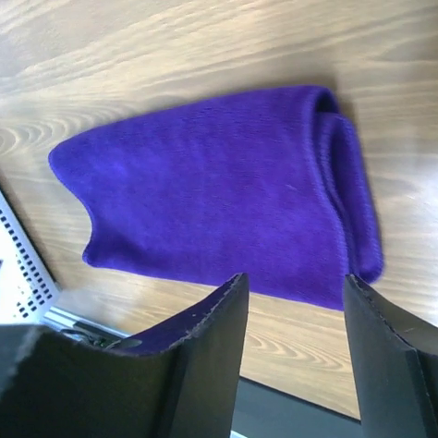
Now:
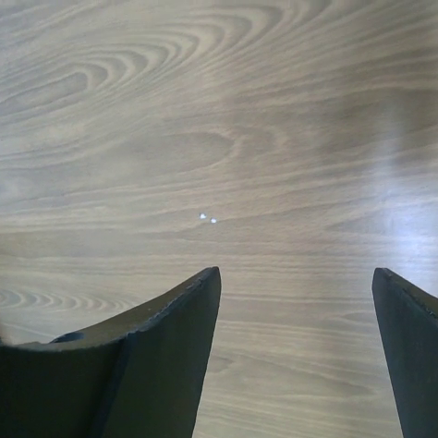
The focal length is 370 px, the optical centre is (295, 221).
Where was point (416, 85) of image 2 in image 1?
out of view
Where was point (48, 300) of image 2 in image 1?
[41, 134]
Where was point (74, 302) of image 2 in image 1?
[65, 131]
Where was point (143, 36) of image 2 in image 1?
out of view
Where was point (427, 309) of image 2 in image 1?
on the gripper
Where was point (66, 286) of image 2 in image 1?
[54, 110]
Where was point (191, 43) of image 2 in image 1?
out of view
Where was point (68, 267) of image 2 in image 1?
[51, 80]
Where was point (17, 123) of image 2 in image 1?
out of view
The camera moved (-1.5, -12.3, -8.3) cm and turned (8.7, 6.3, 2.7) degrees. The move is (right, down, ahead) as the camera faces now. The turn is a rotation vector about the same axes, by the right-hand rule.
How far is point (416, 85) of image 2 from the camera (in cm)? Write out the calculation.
Match in image 1: out of view, so can't triangulate
Depth ≈ 21.8 cm
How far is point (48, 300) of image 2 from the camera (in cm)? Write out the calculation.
Match in image 1: (41, 134)
Lens distortion: small
Without the rotation = (41, 134) rotated by (-8.7, -6.3, -2.7) degrees = (-20, 200)
Parallax in y = 200 − 300 = -100 px
Pixels from centre = 200 − 221 = -21 px
Depth = (focal length × move down − pixels from centre × move ahead) ÷ parallax = (370 × (-12.3) − (-21) × (-8.3)) ÷ (-100) = (-4551 − 174.3) ÷ (-100) = -4725.3 ÷ (-100) = 47.3 cm
